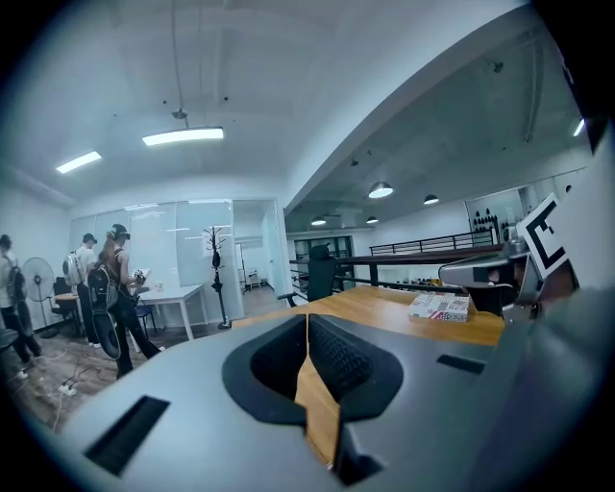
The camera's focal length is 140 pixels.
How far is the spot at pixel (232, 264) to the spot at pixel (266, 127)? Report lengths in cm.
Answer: 285.2
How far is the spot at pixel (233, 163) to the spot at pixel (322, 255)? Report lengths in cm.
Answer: 294.4
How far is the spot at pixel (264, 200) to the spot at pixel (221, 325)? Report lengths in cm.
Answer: 270.9
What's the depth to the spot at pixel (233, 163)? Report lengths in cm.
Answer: 283.7
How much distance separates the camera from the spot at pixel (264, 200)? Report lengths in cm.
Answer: 312.4
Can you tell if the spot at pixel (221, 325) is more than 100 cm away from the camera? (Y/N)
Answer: Y.
